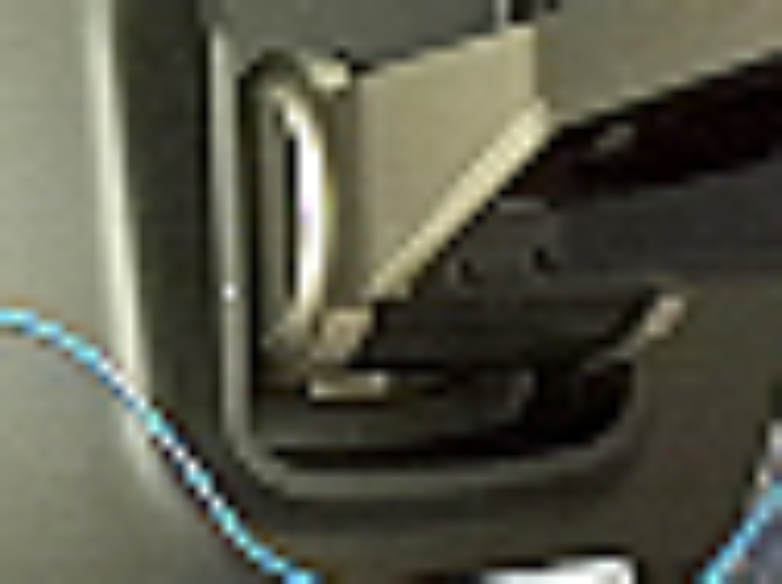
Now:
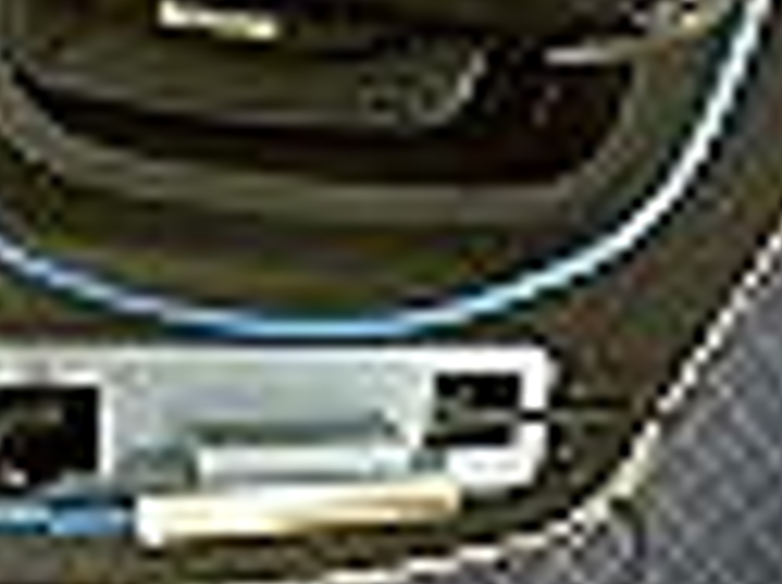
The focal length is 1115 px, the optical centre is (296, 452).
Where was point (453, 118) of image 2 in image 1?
[519, 414]
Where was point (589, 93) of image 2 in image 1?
[605, 382]
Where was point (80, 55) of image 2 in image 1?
[272, 425]
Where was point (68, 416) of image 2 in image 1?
out of view
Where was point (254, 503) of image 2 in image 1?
out of view
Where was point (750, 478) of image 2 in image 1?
out of view
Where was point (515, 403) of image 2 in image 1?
out of view
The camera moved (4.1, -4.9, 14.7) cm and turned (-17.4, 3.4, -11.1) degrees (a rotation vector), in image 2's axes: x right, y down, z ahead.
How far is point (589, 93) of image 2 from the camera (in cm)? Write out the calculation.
Match in image 1: (605, 382)
Lens distortion: small
Without the rotation = (605, 382) rotated by (17.4, -3.4, 11.1) degrees = (593, 90)
Shift in x = 593 - 589 = 4 px, too small to triangulate
Depth by eye ~ 35.8 cm
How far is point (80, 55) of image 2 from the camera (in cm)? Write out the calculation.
Match in image 1: (272, 425)
Lens distortion: small
Without the rotation = (272, 425) rotated by (17.4, -3.4, 11.1) degrees = (243, 63)
Shift in x = 243 - 80 = 163 px
Pixels from centre = 243 - 296 = -53 px
Depth = (focal length * move right - pixels from centre * move ahead) / shift = (1115 * 4.1 - (-53) * 14.7) / 163 = (4571.5 - (-779.1)) / 163 = 5350.6 / 163 = 32.8 cm
